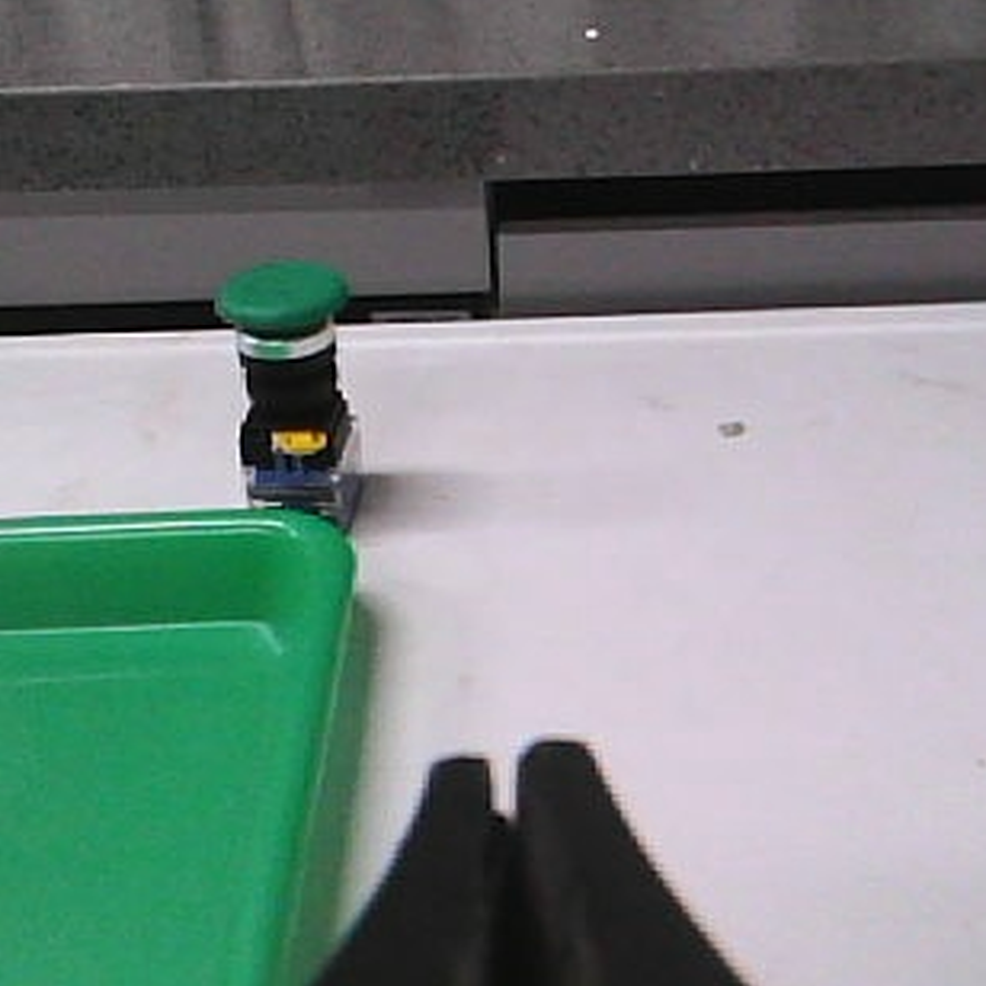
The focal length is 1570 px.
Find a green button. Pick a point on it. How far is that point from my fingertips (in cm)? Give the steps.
Where the fingertips would meet: pixel (538, 872), depth ≈ 11.7 cm
Green button: pixel (286, 299), depth ≈ 44.8 cm
Forward = object depth − fingertip depth = 44.8 − 11.7 = 33.1 cm
Right of the fingertips ≈ -6.3 cm
Down from the fingertips ≈ -7.2 cm
Distance = √(forward² + right² + down²) = √(33.1² + (-6.3)² + (-7.2)²) = 34.5 cm
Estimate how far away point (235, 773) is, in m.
0.387
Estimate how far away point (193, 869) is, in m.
0.359
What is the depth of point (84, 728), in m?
0.404
